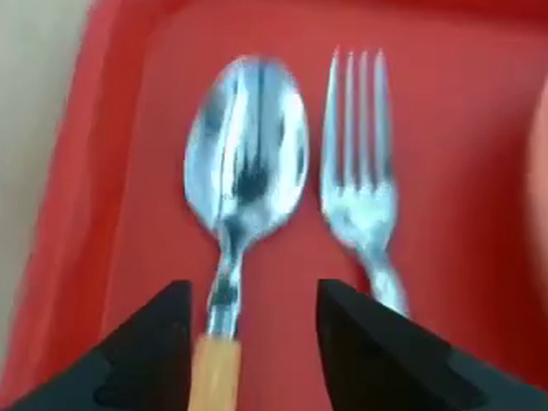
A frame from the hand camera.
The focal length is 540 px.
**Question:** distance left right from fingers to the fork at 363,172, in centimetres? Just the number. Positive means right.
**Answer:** 4.6

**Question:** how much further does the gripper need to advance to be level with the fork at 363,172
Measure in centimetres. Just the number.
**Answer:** 8.4

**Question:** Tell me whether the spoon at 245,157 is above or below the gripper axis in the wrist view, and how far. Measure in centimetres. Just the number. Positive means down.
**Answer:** -1.0

